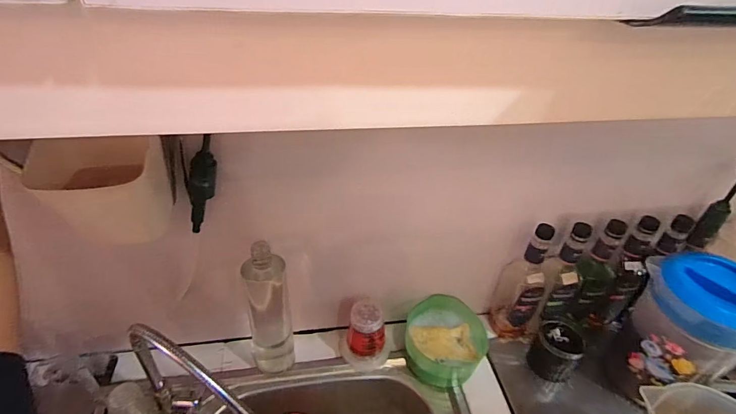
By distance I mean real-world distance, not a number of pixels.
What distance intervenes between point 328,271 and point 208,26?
1.894 feet

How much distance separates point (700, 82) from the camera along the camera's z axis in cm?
23.8

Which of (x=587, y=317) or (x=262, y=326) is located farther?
(x=587, y=317)

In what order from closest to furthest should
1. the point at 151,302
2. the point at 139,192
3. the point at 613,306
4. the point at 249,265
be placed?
the point at 139,192 → the point at 249,265 → the point at 151,302 → the point at 613,306

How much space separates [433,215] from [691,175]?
1.565 feet

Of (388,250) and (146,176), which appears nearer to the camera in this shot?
(146,176)

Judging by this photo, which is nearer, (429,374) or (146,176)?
(146,176)

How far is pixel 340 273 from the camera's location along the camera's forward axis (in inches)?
29.38

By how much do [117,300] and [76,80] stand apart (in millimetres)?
634

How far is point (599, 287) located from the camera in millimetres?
775

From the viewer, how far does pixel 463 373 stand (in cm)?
71.4

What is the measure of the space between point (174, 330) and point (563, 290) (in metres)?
0.72

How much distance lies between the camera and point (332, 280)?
2.456 ft

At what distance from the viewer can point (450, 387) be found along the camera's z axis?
0.72 metres

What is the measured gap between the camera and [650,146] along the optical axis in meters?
0.73

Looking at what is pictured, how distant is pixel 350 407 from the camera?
0.78 m

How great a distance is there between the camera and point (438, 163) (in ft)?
2.48

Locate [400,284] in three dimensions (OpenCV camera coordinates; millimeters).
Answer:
(66, 157, 789)

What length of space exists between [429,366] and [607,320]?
419 millimetres

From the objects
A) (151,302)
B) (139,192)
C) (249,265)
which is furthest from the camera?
(151,302)

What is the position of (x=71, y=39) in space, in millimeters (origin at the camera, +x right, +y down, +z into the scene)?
(-130, -73, 171)

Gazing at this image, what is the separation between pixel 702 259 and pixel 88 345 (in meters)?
1.03

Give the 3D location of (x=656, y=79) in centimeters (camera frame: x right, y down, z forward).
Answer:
(18.4, -8.2, 24.9)
